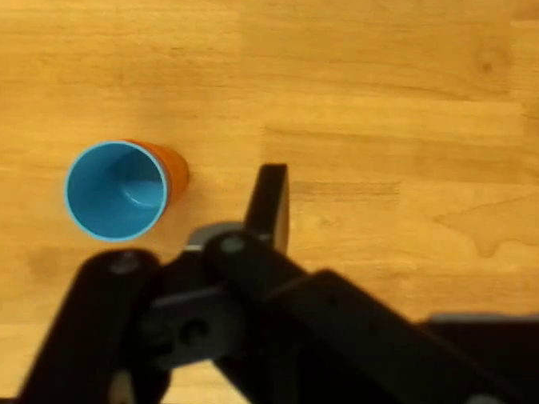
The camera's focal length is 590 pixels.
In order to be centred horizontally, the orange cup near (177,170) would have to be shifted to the right.
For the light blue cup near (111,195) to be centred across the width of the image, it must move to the right.
